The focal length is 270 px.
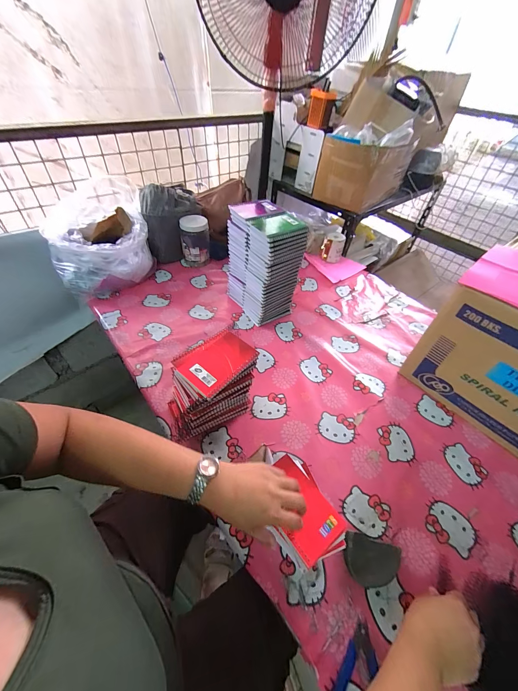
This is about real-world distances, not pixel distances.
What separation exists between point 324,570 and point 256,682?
0.558ft

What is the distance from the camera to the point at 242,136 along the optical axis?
1.144m

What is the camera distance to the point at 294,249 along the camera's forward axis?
2.313 ft

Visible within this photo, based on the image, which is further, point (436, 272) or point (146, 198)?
point (436, 272)

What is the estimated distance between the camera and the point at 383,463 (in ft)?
1.864

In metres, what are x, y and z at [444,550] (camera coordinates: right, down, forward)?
(0.319, 0.352, 0.470)

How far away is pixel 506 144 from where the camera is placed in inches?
48.67

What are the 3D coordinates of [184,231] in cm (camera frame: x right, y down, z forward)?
(-25.6, -39.1, 93.7)

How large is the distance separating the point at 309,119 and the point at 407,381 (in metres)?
1.054

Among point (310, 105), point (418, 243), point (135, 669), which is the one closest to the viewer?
point (135, 669)

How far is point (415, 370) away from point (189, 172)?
1.063m

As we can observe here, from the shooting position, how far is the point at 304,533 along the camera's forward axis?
1.287 ft

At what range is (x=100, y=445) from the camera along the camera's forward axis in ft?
1.138

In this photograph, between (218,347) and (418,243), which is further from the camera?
(418,243)

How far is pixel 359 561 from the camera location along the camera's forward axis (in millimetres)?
445

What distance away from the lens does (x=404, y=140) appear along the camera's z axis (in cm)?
91.2

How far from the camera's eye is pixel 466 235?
1492 mm

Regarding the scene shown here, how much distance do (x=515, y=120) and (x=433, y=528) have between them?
1672 mm

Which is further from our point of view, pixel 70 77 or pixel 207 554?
pixel 70 77

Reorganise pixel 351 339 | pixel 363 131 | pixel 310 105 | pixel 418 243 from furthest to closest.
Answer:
pixel 418 243 > pixel 310 105 > pixel 363 131 > pixel 351 339

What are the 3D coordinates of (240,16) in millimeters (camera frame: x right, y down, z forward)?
(-45, -810, 675)

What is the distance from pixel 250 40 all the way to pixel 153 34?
1.386 metres

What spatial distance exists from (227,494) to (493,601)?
1.483 ft
